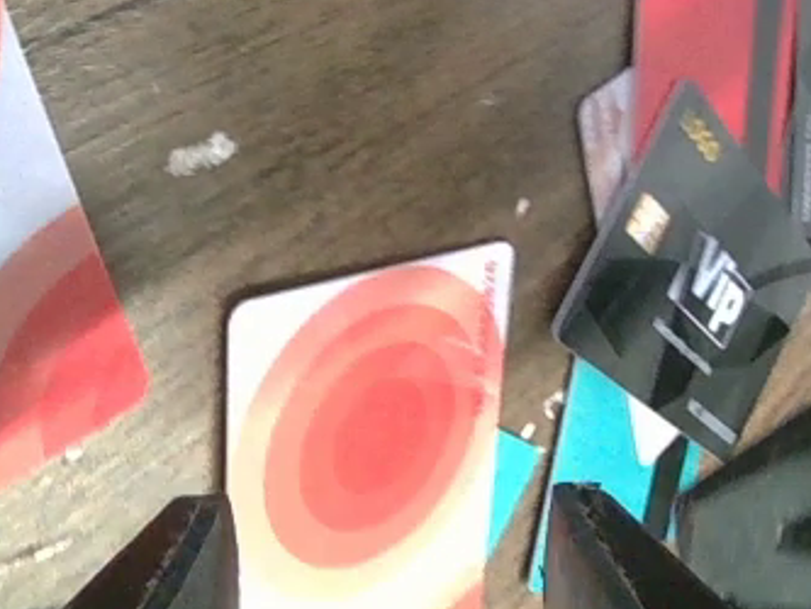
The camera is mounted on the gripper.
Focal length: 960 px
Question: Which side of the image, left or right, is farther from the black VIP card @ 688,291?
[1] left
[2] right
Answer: 1

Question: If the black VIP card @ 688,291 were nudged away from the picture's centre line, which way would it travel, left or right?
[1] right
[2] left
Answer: 1

